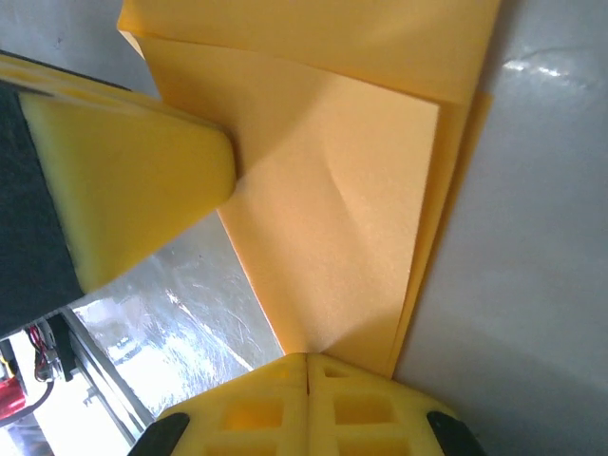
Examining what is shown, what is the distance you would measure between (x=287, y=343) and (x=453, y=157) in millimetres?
62

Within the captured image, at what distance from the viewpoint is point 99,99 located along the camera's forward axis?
7.3cm

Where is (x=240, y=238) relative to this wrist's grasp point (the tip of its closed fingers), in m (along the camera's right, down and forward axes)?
(-0.017, -0.034, 0.002)

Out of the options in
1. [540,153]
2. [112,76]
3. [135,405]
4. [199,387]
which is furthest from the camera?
[135,405]

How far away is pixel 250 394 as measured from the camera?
7.1 cm

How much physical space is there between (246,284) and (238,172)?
0.105 ft

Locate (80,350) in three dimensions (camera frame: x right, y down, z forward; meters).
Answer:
(-0.173, 0.091, 0.286)

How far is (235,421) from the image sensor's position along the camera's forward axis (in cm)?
6.9

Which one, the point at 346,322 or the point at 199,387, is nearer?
the point at 346,322

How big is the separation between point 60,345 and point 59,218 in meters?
0.297

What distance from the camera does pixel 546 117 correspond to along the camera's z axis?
46 millimetres

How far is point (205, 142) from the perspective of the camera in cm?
7.8

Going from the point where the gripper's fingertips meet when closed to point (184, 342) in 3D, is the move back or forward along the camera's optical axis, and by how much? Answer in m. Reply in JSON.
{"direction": "forward", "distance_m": 0.050}

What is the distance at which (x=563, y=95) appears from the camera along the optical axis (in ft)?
0.146

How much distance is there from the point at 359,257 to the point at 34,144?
0.057 meters

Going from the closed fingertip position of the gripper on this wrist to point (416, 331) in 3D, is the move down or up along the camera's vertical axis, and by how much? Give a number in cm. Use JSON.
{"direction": "up", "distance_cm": 1.7}

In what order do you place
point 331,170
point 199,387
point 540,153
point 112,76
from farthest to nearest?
point 199,387
point 112,76
point 331,170
point 540,153

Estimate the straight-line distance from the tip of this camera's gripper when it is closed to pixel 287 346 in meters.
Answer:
0.008

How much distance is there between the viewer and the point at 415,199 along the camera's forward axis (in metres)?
0.060

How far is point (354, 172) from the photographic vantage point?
0.066 metres

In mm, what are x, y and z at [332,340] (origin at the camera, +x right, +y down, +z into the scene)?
(6, 24, 83)

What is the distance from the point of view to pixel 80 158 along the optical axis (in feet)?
0.198

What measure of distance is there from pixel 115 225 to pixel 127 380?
0.187 metres

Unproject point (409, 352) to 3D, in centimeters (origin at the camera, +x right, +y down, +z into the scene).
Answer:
(2.0, 2.3, 7.1)

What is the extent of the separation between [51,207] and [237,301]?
0.190ft

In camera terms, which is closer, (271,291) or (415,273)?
(415,273)
